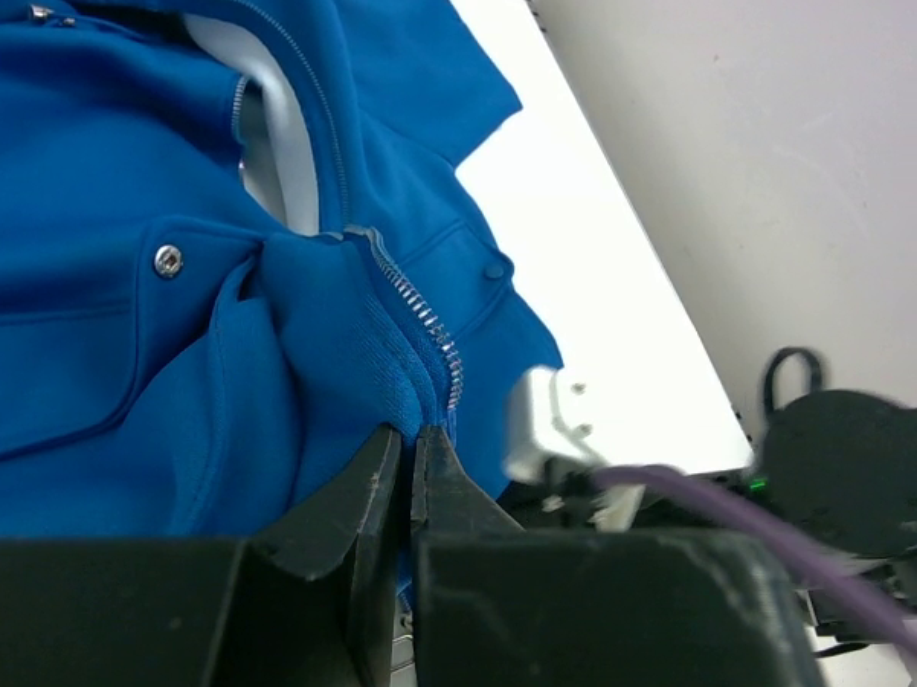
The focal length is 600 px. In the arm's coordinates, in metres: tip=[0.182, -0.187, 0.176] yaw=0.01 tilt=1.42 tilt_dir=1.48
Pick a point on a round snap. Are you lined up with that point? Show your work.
Round snap: at (170, 263)
Going straight down, the gripper lands at: (409, 437)
Error right in the image ≈ -0.056 m
Error up in the image ≈ 0.088 m
Image right, in the arm's axes = (cos(yaw), sin(yaw)) = (cos(0.01), sin(0.01)) = (1.000, 0.010)
Image up, in the arm's axes = (-sin(yaw), cos(yaw)) = (-0.010, 1.000)
Move = error right × image right + error up × image up = -0.056 × (1.000, 0.010) + 0.088 × (-0.010, 1.000) = (-0.057, 0.087) m
Goal = tip + move = (0.182, -0.187) + (-0.057, 0.087) = (0.125, -0.100) m
Distance to move = √((-0.057)² + 0.087²) = 0.104 m
Lined up (within 0.02 m)? 0.104 ≥ 0.02, so no
